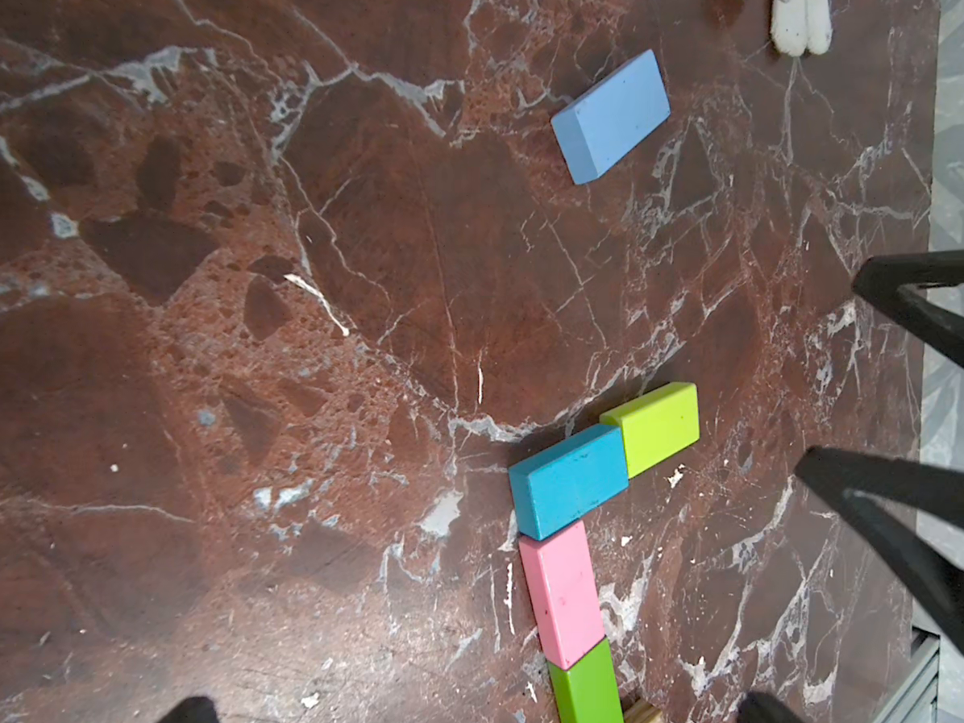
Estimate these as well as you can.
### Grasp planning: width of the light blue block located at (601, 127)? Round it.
3 centimetres.

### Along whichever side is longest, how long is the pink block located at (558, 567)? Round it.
6 centimetres.

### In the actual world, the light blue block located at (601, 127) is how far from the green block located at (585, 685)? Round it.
24 centimetres.

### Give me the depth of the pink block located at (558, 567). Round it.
24 centimetres.

